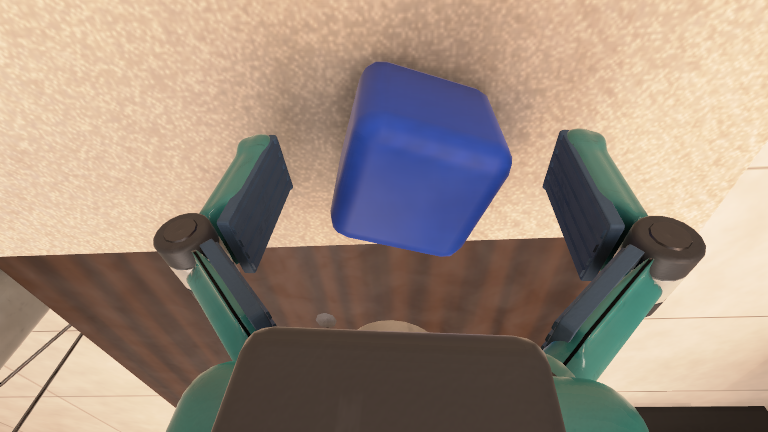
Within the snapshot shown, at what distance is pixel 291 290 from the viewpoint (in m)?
0.370

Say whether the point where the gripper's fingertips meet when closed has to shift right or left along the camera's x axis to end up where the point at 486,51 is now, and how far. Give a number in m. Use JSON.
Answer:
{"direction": "right", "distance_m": 0.026}

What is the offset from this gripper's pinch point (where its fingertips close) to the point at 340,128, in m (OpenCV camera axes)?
(-0.029, -0.016, 0.018)

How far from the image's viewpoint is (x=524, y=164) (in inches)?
6.41

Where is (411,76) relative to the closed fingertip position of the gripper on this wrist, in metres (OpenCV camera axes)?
(-0.001, -0.026, -0.012)

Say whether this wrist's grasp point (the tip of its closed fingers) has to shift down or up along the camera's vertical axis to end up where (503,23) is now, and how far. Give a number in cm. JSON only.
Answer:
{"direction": "up", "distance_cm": 4.4}

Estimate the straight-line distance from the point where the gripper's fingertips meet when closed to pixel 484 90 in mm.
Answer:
39

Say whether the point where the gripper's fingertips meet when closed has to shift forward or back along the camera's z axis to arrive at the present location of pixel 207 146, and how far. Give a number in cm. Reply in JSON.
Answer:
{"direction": "forward", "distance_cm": 2.5}

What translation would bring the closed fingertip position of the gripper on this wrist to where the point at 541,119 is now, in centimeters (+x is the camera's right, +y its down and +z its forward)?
(5.3, -1.8, 1.3)

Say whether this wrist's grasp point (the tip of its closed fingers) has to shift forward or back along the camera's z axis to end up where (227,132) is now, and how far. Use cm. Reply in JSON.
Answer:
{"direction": "forward", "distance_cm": 2.0}

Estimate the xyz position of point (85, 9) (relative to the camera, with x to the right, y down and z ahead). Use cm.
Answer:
(-10.1, -7.0, 12.3)

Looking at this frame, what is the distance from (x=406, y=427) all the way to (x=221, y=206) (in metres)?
0.092

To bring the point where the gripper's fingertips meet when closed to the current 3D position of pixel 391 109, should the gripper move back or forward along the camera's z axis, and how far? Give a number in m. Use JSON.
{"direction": "back", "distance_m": 0.033}

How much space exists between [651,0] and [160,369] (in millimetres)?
621

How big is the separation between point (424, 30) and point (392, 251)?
0.729 ft

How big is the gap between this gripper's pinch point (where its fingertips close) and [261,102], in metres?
0.065

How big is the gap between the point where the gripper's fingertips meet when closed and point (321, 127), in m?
0.044

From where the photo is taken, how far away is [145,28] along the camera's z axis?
127mm

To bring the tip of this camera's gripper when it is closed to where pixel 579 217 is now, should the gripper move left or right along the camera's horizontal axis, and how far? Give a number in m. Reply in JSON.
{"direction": "right", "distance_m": 0.046}

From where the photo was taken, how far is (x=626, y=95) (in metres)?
0.140
